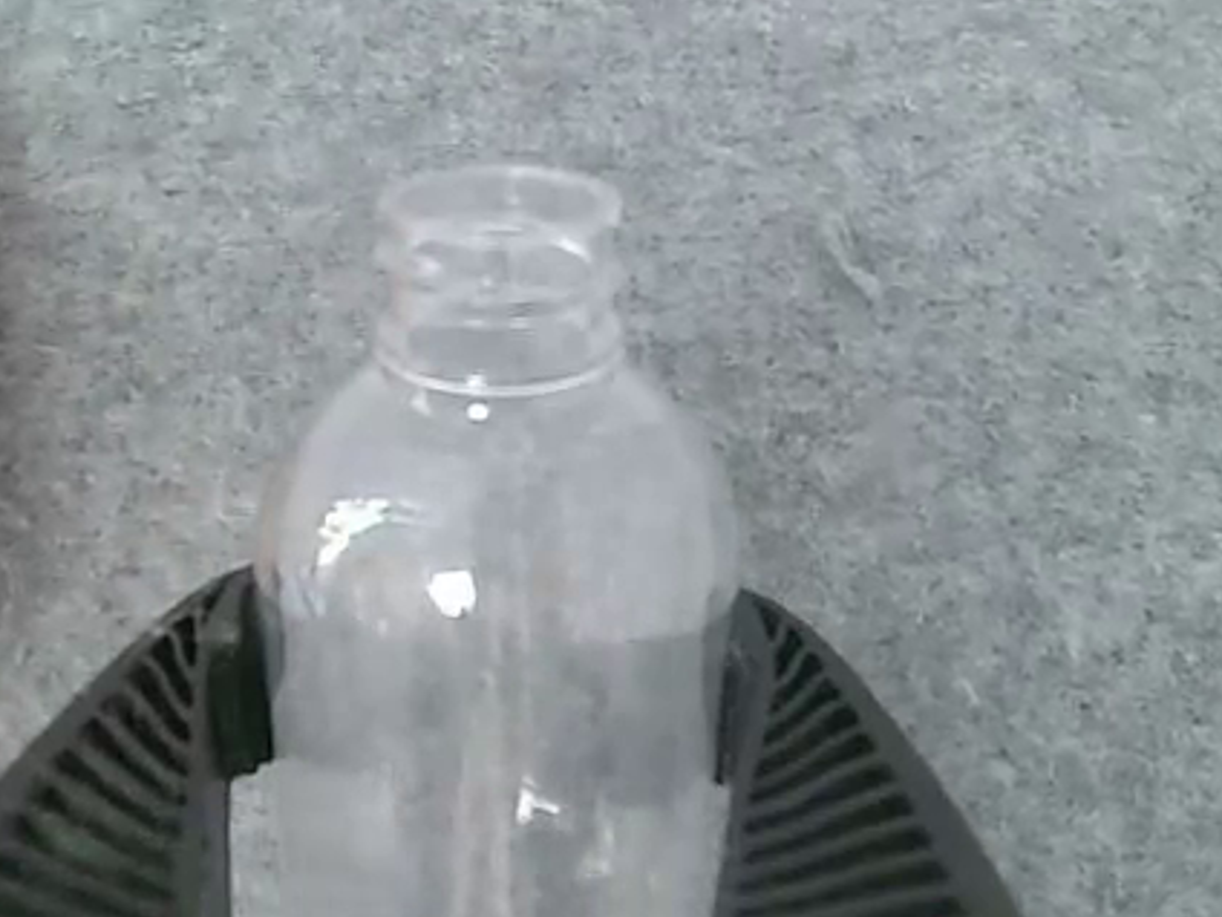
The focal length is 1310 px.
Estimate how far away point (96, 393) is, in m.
0.300
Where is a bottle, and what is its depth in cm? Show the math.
Location: (497, 557)
Opposite edges: (269, 635), (724, 635)
Span in pixels = 724 - 269 = 455 px
True span: about 4.5 cm
Distance = focal length * true span / span in pixels = 1310 * 4.5 / 455 = 13.0 cm
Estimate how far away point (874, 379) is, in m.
0.300
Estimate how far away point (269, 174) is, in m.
0.324
